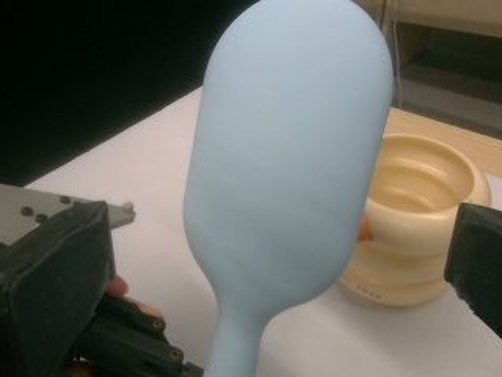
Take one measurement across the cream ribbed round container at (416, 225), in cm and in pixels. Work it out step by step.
Physical size ≈ 12.2 cm
Opposite edges: (396, 305), (444, 144)
Apparent size = √((444 − 396)² + (305 − 144)²) = 168 px
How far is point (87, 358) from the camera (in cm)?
17.0
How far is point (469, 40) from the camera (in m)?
2.060
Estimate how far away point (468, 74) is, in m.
1.804
